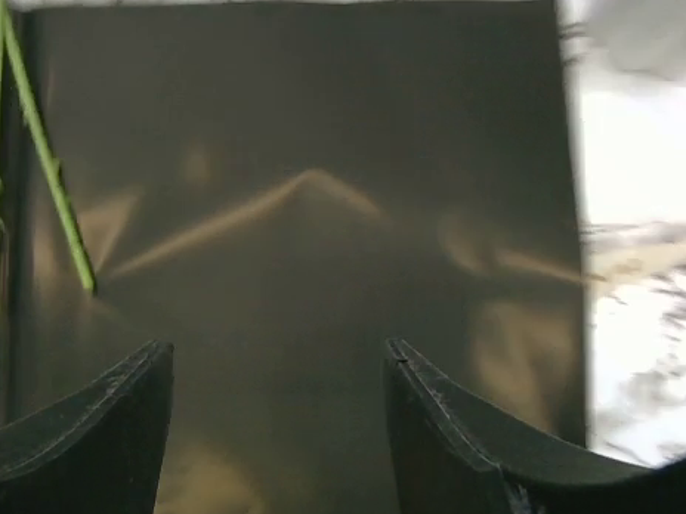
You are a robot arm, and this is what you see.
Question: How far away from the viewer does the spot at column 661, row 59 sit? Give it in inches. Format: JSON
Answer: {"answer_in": 10.9}

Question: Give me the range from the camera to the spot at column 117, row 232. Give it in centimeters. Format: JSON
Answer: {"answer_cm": 25.9}

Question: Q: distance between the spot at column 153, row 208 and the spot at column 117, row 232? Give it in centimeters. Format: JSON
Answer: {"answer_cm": 2.0}

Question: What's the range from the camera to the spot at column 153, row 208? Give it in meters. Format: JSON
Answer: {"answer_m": 0.262}

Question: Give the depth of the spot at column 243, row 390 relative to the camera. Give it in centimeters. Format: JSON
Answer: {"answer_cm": 25.5}

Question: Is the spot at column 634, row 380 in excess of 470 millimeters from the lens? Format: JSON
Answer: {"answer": false}

